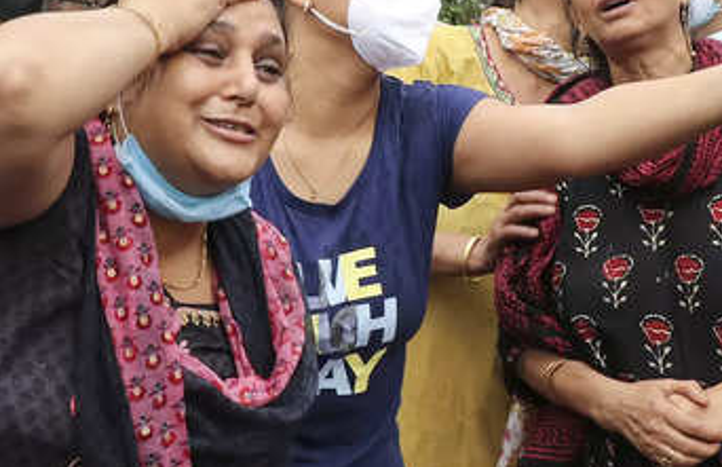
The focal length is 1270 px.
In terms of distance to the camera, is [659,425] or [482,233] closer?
[659,425]

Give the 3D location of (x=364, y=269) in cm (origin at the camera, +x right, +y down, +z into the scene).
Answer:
(1, 6, 216)

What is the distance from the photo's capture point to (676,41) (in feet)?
8.48

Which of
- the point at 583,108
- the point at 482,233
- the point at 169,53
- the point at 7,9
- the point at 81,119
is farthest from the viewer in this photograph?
the point at 7,9

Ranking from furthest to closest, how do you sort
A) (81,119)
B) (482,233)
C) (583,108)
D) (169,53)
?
(482,233) > (583,108) > (169,53) > (81,119)

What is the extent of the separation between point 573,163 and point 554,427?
741mm

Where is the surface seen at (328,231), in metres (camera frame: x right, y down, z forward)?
(-0.06, 0.00, 2.19)

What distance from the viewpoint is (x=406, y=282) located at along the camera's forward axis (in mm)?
2202

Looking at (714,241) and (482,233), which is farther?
(482,233)

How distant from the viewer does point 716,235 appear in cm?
240

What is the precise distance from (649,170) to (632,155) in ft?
1.34

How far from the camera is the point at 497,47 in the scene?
10.1 feet

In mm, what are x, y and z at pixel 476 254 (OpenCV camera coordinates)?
(245, 44, 2726)

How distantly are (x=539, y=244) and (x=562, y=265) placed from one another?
0.09 meters

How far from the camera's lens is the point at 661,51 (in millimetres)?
2571

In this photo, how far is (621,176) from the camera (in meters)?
2.46

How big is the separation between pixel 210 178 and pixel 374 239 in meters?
0.58

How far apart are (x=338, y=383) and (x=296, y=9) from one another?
719 millimetres

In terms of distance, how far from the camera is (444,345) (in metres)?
2.89

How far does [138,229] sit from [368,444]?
79 centimetres

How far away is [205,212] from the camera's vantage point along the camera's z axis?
170cm

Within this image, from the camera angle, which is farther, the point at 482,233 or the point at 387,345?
the point at 482,233

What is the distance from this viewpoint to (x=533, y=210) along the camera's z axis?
254 cm
